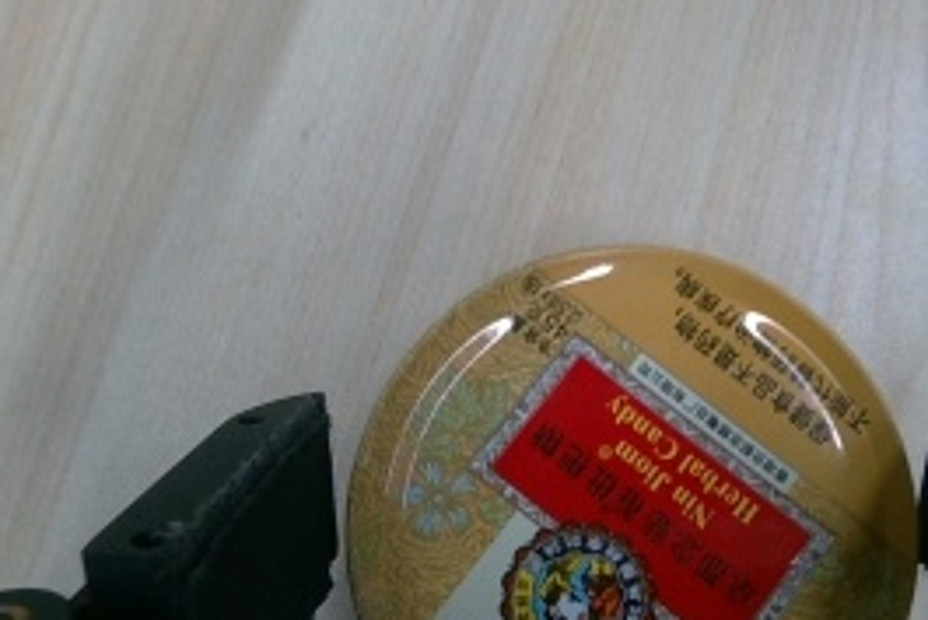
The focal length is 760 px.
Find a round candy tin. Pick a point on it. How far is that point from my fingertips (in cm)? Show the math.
Where the fingertips would meet: at (625, 439), depth ≈ 11.4 cm
Round candy tin: at (635, 509), depth ≈ 9.4 cm
Forward = object depth − fingertip depth = 9.4 − 11.4 = -2.0 cm
Right of the fingertips ≈ 0.0 cm
Down from the fingertips ≈ 0.7 cm
Total distance = √(forward² + right² + down²) = √((-2.0)² + 0.0² + 0.7²) = 2.1 cm
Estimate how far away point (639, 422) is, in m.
0.095
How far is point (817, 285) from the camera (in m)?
0.123
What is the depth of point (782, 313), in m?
0.097
